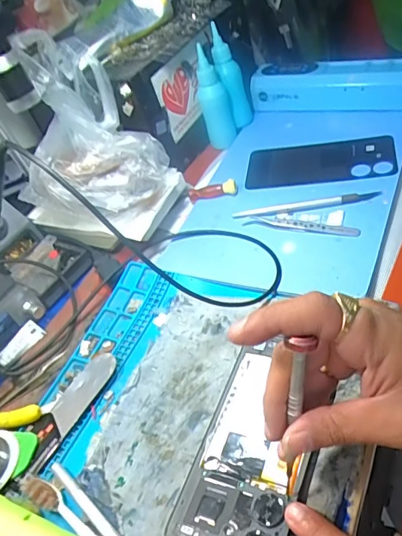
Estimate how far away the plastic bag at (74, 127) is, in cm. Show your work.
Opposite edges: (42, 30), (42, 208)
Real span ≈ 18.3 cm
Apparent span = 208 − 30 = 178 px
Focal length ≈ 460 px
Depth = focal length × real span ÷ apparent span = 460 × 18.3 ÷ 178 = 47.3 cm
